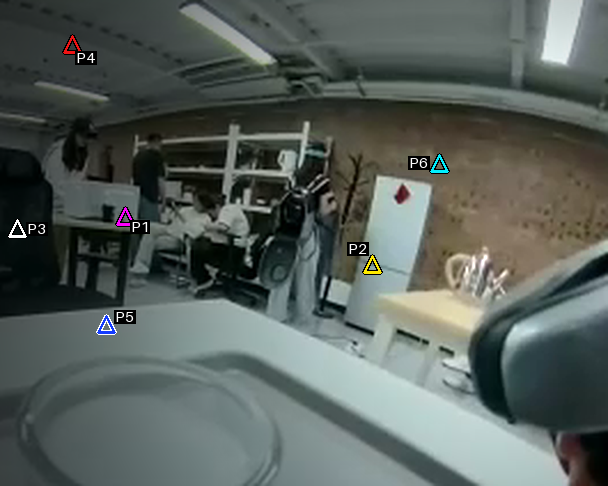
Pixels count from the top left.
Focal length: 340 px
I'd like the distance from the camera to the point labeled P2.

around 3.41 meters

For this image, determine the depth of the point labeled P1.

around 1.99 meters

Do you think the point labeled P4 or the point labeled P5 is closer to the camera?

the point labeled P5

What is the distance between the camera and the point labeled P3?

around 1.14 meters

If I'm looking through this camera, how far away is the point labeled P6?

around 3.83 meters

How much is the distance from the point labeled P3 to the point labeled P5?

around 1.29 meters

